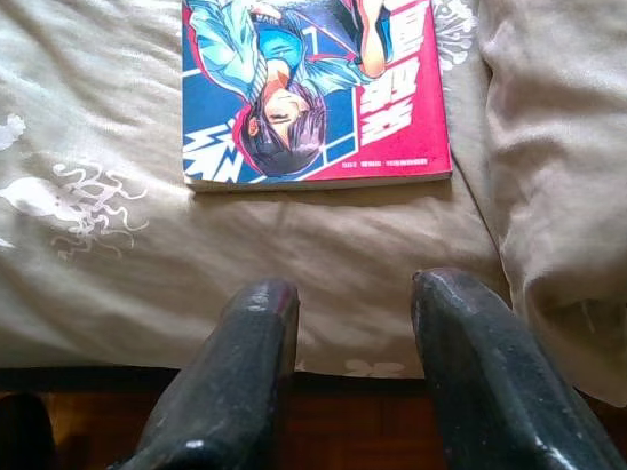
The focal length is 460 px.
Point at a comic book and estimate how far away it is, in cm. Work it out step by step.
Location: (311, 90)
Opposite edges: (183, 93), (441, 90)
Span in the image = √((441 − 183)² + (93 − 90)²) = 258 px
Real span ≈ 14.8 cm
Depth = focal length × real span / span in the image = 460 × 14.8 / 258 = 26.4 cm
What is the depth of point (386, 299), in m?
0.274
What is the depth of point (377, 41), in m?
0.270
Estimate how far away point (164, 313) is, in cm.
27.8
